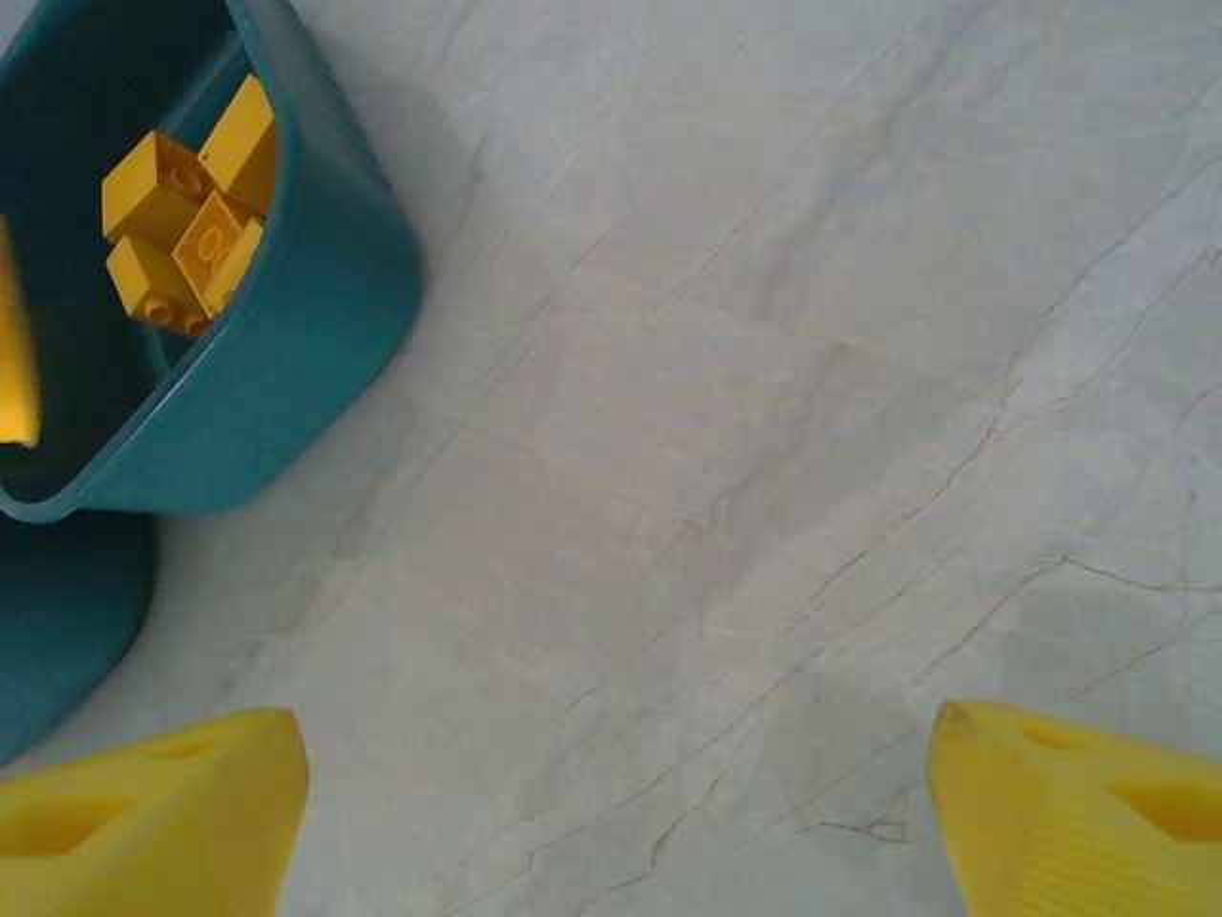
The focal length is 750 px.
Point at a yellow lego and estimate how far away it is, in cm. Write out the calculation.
Position in the image: (155, 191)
Endpoints: (124, 236), (182, 148)
Size in pixels = √((182 − 124)² + (236 − 148)²) = 105 px
Real size ≈ 4.4 cm
Distance from the camera = focal length × real size ÷ size in pixels = 750 × 4.4 ÷ 105 = 31.4 cm
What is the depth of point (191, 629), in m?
0.281
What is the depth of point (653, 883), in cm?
17.3
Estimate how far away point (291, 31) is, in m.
0.274
